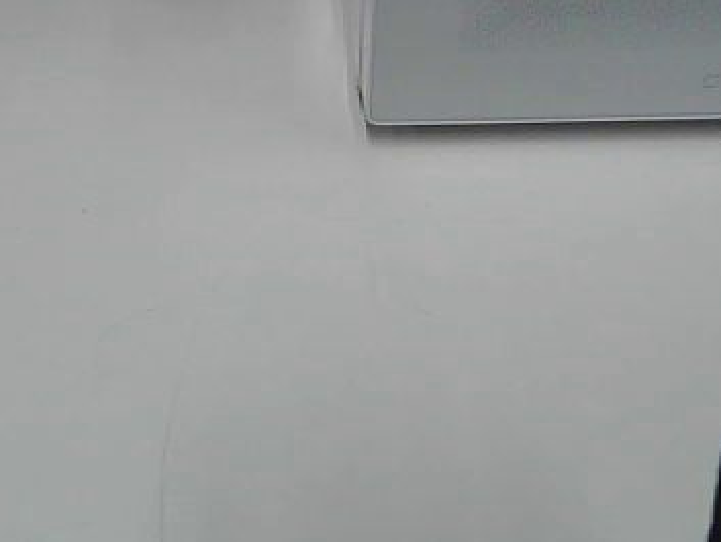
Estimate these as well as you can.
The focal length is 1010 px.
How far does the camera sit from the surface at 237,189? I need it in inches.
Approximately 20.2 in
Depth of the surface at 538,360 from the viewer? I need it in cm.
Approximately 44.4 cm
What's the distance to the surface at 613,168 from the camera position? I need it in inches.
Approximately 20.9 in
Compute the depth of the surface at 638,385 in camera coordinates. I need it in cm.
Approximately 43.5 cm
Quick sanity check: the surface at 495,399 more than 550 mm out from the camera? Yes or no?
No
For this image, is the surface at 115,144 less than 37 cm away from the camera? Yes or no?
No
